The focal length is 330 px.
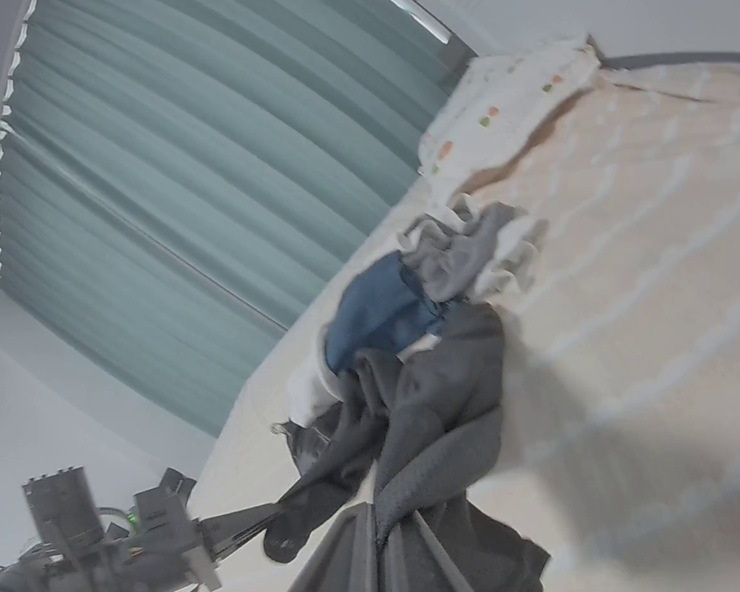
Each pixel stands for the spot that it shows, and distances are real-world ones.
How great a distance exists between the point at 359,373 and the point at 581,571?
302 mm

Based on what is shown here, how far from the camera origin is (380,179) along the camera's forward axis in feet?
5.107

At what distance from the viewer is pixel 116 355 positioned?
233.2 centimetres

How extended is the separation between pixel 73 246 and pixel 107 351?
0.966 metres

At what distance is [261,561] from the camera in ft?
1.381

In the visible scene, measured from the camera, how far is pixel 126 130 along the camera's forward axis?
4.762 ft

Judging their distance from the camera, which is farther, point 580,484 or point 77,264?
point 77,264

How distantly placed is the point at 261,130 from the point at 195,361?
1706 mm

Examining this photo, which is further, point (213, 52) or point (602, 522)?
point (213, 52)

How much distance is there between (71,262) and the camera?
6.217 feet

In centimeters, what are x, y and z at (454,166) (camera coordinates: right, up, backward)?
(15.9, 24.6, -59.9)

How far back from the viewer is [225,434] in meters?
1.391

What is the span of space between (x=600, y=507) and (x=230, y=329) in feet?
7.289

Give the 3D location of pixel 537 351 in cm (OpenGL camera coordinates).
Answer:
(15.1, -4.7, -27.3)

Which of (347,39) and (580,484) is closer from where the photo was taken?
(580,484)

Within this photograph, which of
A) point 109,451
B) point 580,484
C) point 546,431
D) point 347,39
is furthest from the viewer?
point 109,451

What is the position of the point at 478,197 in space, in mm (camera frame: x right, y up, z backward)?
(190, 175, -558)

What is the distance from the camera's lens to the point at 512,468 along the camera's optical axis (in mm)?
216

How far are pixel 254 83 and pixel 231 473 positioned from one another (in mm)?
1605

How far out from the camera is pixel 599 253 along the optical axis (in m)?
0.276

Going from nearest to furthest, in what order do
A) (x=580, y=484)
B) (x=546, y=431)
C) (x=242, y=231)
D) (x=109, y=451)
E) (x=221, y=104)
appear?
(x=580, y=484)
(x=546, y=431)
(x=221, y=104)
(x=242, y=231)
(x=109, y=451)

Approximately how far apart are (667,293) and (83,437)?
11.704 feet

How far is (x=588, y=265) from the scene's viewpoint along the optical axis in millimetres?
279
